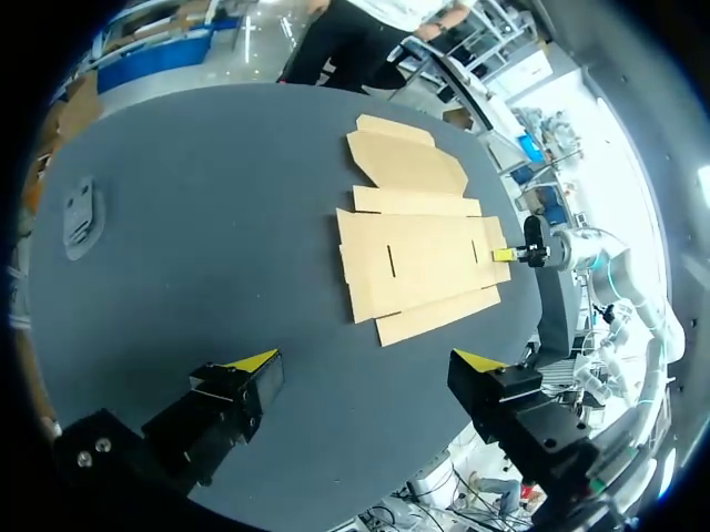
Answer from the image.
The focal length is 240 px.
1. Pixel (515, 135) or pixel (479, 391): which one is nearer the camera?
Pixel (479, 391) sits closer.
2. Give the depth of pixel (389, 79) relative to the camera.
Pixel (389, 79) sits about 1.137 meters away.
3. Give me the range from the camera to pixel (530, 223).
It's roughly 0.420 meters from the lens.
4. Is the distance from the camera to pixel (326, 427) smaller than the distance from the camera to pixel (430, 87)? Yes or no?
Yes.
5. Does pixel (541, 172) fall at a range of less than 1 meter from the camera? Yes or no?
No.
6. Using depth, how far is pixel (326, 427) from pixel (479, 391)?
My estimate is 0.213 meters.
